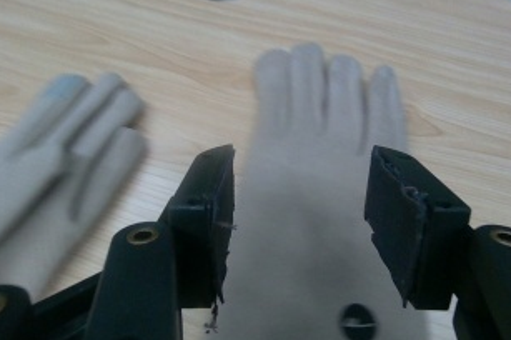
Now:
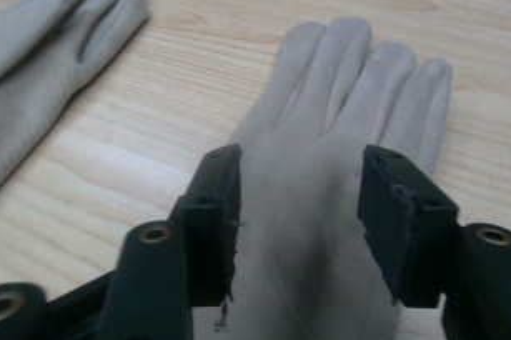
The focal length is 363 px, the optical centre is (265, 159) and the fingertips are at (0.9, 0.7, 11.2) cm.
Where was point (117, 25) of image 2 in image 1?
[113, 169]
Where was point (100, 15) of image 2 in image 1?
[96, 157]
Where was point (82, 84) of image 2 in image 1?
[77, 240]
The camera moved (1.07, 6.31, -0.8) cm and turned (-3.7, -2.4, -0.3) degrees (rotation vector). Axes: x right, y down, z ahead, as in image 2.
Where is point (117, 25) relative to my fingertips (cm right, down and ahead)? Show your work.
Same point in image 1: (113, 169)
Lens distortion: small
Corrected for the turn = (113, 169) rotated by (3.7, 2.4, 0.3) degrees = (131, 145)
Shift in y = 145 − 25 = 120 px
Pixels from centre = 145 − 159 = -14 px
Depth = (focal length × move down − pixels from centre × move ahead) ÷ shift = (363 × 6.31 − (-14) × (-0.8)) ÷ 120 = (2290.53 − 11.2) ÷ 120 = 2279.33 ÷ 120 = 19.0 cm
Right of the camera = (x − centre x) × depth ÷ focal length = (117 − 265) × 19.0 ÷ 363 = -7.7 cm
Down from the camera = (y − centre y) × depth ÷ focal length = (25 − 159) × 19.0 ÷ 363 = -7.0 cm
Offset = (right, down, depth) − fingertips = (-7.7, -7.0, 19.0) − (0.9, 0.7, 11.2) = (-8.6, -7.7, 7.8) cm
Between the fingers? no
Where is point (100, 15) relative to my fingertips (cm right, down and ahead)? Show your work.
Same point in image 1: (96, 157)
Lens distortion: small
Corrected for the turn = (96, 157) rotated by (3.7, 2.4, 0.3) degrees = (114, 133)
Shift in y = 133 − 15 = 118 px
Pixels from centre = 133 − 159 = -26 px
Depth = (focal length × move down − pixels from centre × move ahead) ÷ shift = (363 × 6.31 − (-26) × (-0.8)) ÷ 118 = (2290.53 − 20.8) ÷ 118 = 2269.73 ÷ 118 = 19.2 cm
Right of the camera = (x − centre x) × depth ÷ focal length = (100 − 265) × 19.2 ÷ 363 = -8.7 cm
Down from the camera = (y − centre y) × depth ÷ focal length = (15 − 159) × 19.2 ÷ 363 = -7.6 cm
Offset = (right, down, depth) − fingertips = (-8.7, -7.6, 19.2) − (0.9, 0.7, 11.2) = (-9.6, -8.3, 8.0) cm
Between the fingers? no
